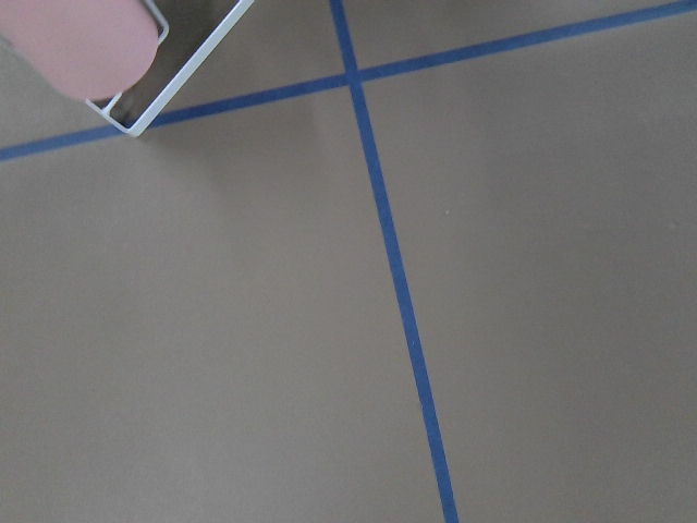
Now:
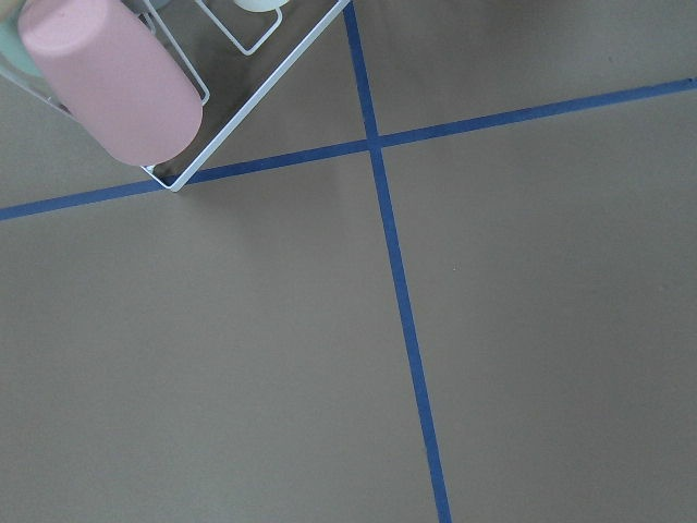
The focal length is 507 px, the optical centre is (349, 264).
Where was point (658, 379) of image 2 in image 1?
[669, 326]
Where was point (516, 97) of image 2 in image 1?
[509, 22]
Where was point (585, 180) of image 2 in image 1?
[586, 112]
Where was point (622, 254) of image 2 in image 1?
[627, 191]
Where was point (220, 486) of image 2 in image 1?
[197, 458]
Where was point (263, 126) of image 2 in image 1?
[230, 63]
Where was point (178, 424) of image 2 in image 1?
[148, 392]
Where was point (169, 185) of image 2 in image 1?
[128, 128]
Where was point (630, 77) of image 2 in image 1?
out of view
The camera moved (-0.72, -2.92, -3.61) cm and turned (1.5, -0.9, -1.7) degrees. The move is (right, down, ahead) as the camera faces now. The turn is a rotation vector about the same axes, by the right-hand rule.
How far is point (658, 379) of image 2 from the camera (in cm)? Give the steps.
Match in image 1: (669, 326)
Lens distortion: small
Corrected for the turn = (669, 326) rotated by (-1.5, 0.9, 1.7) degrees = (679, 350)
Shift in y = 350 - 379 = -29 px
Pixels from centre = 350 - 264 = 86 px
Depth = (focal length * move down - pixels from centre * move ahead) / shift = (507 * (-2.92) - 86 * (-3.61)) / (-29) = (-1480.44 - (-310.46)) / (-29) = -1169.98 / (-29) = 40.3 cm
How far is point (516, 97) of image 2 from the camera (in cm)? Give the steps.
Match in image 1: (509, 22)
Lens distortion: small
Corrected for the turn = (509, 22) rotated by (-1.5, 0.9, 1.7) degrees = (523, 42)
Shift in y = 42 - 97 = -55 px
Pixels from centre = 42 - 264 = -222 px
Depth = (focal length * move down - pixels from centre * move ahead) / shift = (507 * (-2.92) - (-222) * (-3.61)) / (-55) = (-1480.44 - 801.42) / (-55) = -2281.86 / (-55) = 41.5 cm
